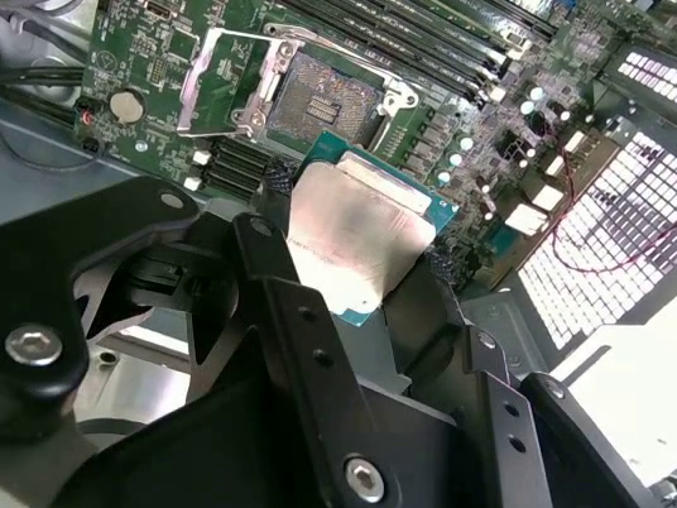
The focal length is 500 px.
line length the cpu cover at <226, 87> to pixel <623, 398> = 44.0 cm
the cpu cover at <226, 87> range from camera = 31.0 cm
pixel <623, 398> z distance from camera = 47.2 cm
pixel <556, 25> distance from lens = 29.6 cm
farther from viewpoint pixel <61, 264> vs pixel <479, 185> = Pixel <479, 185>
